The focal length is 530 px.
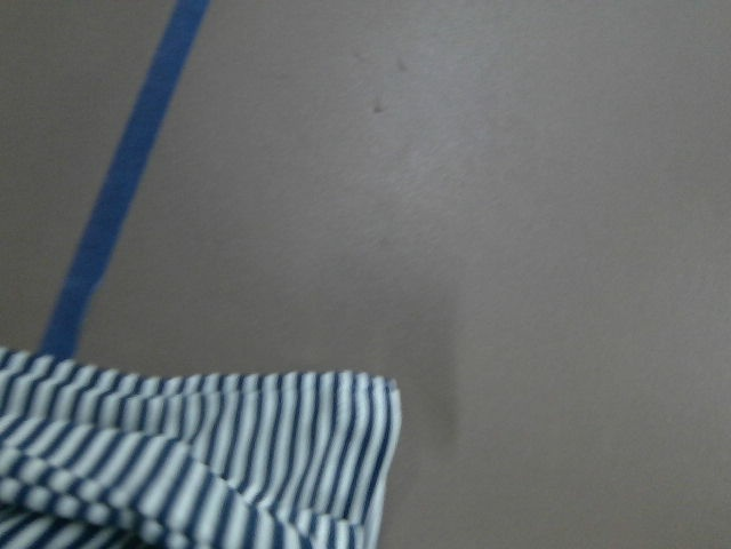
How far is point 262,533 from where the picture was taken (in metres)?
0.15

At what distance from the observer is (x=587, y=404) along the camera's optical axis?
210 millimetres

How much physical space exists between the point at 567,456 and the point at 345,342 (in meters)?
0.10

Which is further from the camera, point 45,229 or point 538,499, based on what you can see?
point 538,499

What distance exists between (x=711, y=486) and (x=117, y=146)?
0.888ft

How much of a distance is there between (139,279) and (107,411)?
40 mm

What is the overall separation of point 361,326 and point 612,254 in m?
0.12

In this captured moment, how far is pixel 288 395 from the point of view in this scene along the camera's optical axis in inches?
6.63

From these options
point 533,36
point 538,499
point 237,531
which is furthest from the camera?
point 533,36

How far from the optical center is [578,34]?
23.5cm

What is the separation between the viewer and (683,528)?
0.22 m

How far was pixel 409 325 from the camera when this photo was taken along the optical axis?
0.19 metres

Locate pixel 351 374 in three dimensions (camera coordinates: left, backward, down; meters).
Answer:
(0.005, -0.176, 0.034)

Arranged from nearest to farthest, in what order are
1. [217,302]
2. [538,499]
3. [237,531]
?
[237,531], [217,302], [538,499]

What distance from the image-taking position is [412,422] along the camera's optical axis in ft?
0.60

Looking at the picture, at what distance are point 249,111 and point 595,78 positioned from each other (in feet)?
0.51

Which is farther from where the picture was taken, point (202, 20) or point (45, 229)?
point (202, 20)

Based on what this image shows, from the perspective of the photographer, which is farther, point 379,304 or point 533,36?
point 533,36

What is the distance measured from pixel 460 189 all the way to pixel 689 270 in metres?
0.12

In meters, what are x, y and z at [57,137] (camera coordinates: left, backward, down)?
(0.094, -0.161, -0.041)

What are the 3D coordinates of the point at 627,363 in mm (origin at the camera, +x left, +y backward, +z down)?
(-109, -221, 38)

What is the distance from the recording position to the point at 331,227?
0.19m

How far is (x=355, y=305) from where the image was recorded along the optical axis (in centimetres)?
18.4
